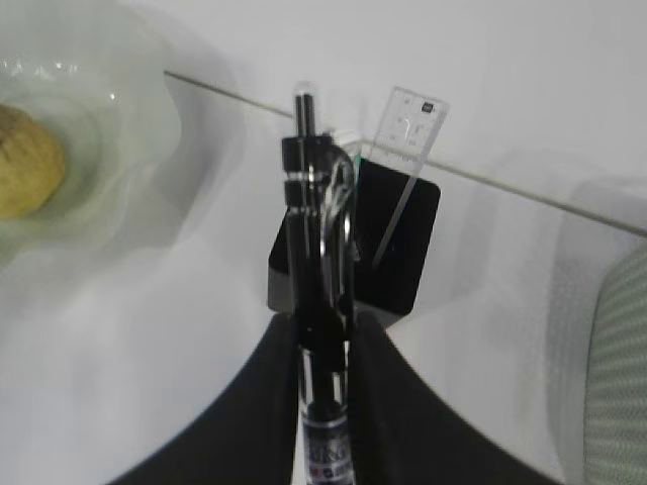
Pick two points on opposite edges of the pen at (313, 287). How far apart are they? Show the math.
Actual span ≈ 1.4 cm
Endpoints: (290, 287), (353, 287)
Span in pixels = 353 - 290 = 63 px
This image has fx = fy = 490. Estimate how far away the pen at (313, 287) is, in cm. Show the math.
Distance = focal length * actual span / span in pixels = 490 * 1.4 / 63 = 10.9 cm
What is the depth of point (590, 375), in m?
0.33
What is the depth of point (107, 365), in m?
0.32
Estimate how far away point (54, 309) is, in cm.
32.4
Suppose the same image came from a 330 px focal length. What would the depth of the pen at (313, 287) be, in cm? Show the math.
Distance = focal length * actual span / span in pixels = 330 * 1.4 / 63 = 7.3 cm
